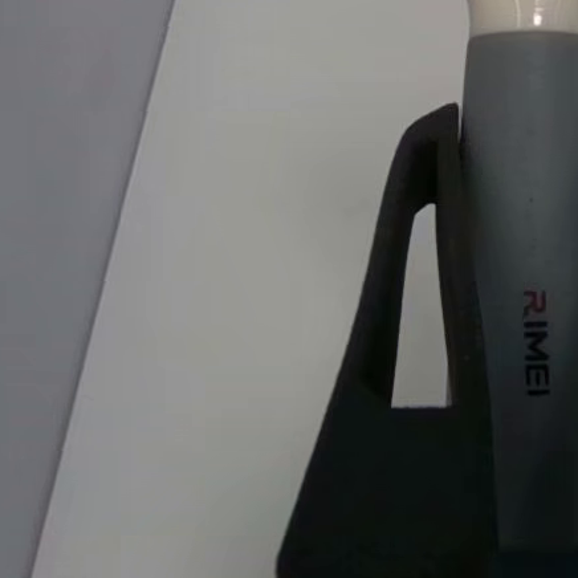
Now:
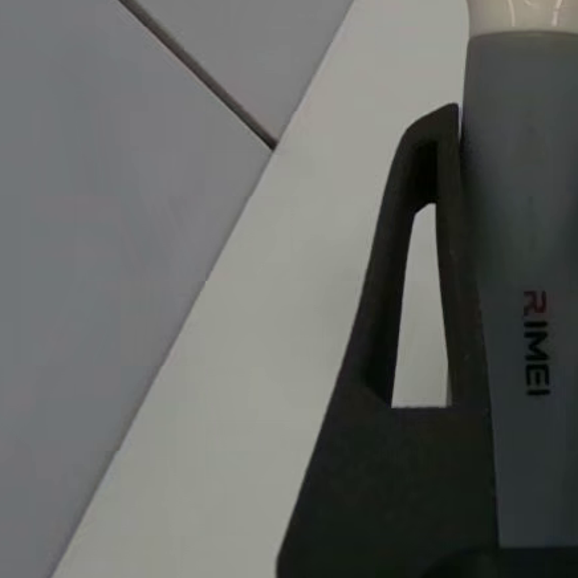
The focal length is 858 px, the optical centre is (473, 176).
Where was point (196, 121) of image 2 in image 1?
out of view
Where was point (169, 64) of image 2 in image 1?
out of view
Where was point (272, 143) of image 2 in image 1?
out of view
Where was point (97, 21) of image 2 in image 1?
out of view
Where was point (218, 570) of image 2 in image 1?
out of view
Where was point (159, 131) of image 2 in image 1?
out of view
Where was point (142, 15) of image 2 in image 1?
out of view
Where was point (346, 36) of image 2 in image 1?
out of view
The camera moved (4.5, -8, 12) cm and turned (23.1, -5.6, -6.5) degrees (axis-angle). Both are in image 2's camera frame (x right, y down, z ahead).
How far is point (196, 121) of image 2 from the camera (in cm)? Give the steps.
Same point in image 1: out of view, so can't triangulate
Depth ~ 27.4 cm
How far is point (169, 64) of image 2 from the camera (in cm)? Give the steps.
Same point in image 1: out of view, so can't triangulate
Depth ~ 26.2 cm
